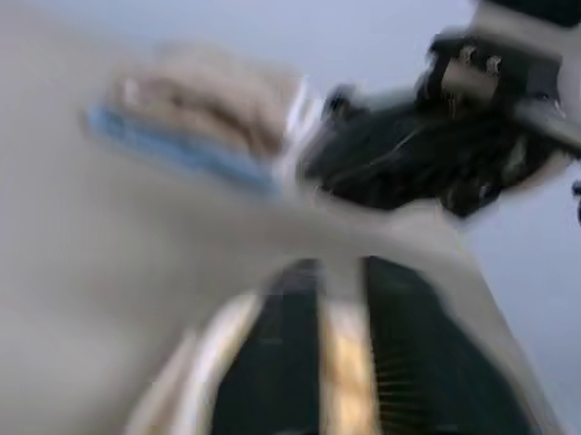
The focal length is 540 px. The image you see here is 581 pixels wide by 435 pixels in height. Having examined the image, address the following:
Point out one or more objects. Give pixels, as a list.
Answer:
- towel [343,364]

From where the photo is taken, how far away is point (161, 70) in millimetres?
394

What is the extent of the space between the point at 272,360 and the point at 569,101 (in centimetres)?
16.7

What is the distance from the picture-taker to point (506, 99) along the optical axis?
187mm

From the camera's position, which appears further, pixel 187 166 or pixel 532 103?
pixel 187 166

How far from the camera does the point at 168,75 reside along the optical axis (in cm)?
39.1

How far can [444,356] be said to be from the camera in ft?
0.22

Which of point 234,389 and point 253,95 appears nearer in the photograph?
point 234,389

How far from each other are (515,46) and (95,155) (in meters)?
0.30

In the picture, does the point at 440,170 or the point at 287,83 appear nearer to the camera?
the point at 440,170

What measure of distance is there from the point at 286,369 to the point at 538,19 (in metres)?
0.16

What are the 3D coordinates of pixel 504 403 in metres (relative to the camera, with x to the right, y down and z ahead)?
(0.026, 0.022, 0.064)

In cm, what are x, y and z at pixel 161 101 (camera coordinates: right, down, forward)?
(-9.5, -8.5, 39.4)

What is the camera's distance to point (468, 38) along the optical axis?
192 millimetres

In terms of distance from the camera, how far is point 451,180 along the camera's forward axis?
0.642ft

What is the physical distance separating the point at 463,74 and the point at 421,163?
3.7 centimetres

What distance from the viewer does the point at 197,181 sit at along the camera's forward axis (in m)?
0.42

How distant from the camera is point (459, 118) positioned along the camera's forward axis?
190 millimetres
